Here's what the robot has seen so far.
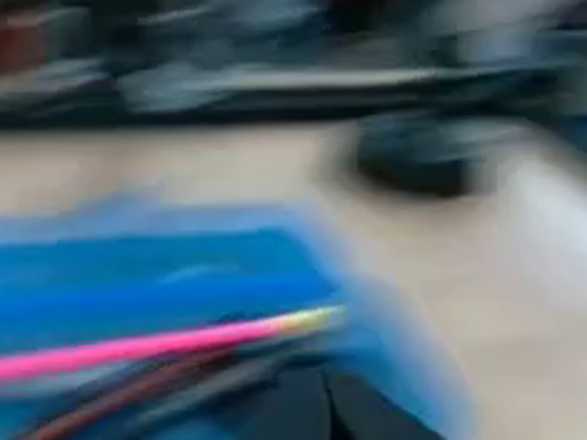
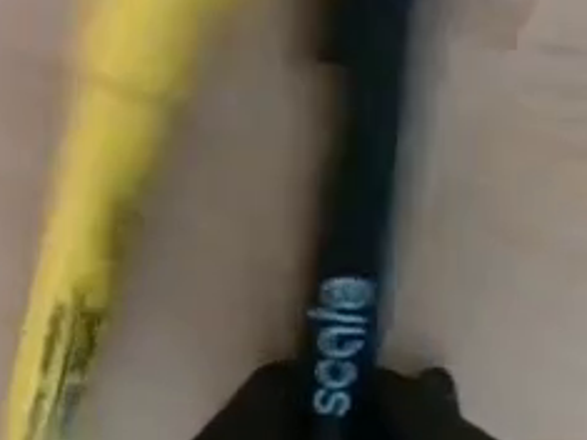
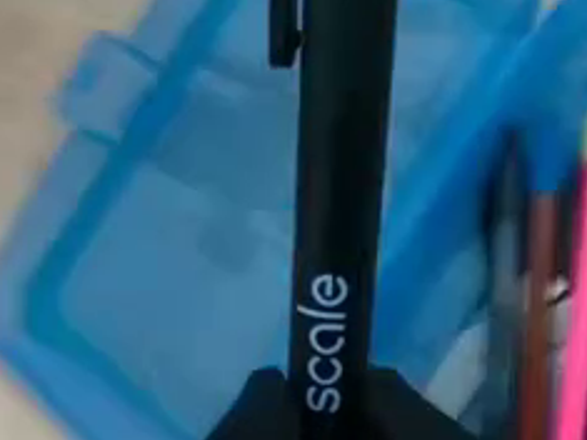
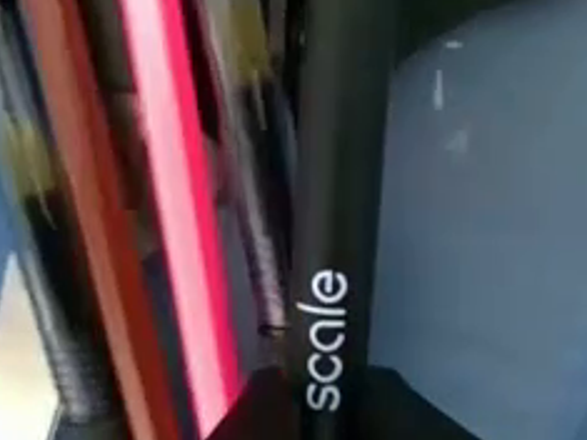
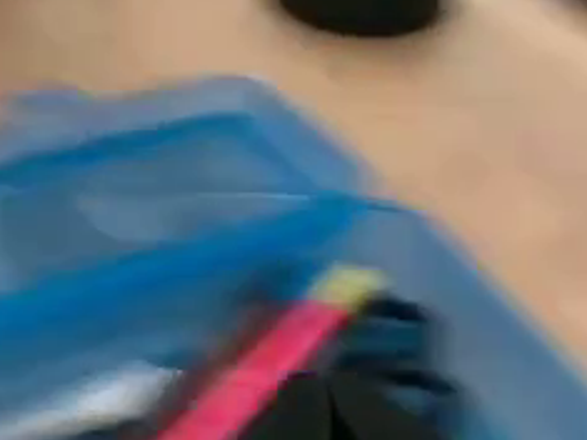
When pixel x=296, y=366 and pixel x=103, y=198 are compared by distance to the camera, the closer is pixel x=296, y=366.
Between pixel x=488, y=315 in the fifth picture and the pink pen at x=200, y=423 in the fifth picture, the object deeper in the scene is pixel x=488, y=315 in the fifth picture.
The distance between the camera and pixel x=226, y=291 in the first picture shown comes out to 39.0 centimetres.
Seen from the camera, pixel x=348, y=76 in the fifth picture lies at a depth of 46.4 centimetres.
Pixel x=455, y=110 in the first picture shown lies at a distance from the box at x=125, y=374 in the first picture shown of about 50.2 centimetres.
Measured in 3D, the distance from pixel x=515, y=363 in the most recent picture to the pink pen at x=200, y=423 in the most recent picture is 11.4 centimetres.
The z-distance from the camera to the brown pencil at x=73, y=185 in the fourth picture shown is 10.4 centimetres.
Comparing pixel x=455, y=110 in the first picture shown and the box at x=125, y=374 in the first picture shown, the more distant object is pixel x=455, y=110 in the first picture shown.
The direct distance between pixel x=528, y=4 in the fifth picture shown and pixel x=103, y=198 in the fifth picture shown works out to 33.2 centimetres.
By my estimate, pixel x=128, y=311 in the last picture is 29.1 centimetres from the camera.
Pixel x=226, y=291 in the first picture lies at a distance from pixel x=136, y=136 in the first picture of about 33.8 centimetres.
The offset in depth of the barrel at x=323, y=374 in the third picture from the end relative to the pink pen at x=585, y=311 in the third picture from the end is -14.1 centimetres.
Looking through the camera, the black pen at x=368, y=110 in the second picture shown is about 8.5 centimetres away.
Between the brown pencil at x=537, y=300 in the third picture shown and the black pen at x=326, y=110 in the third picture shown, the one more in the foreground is the black pen.
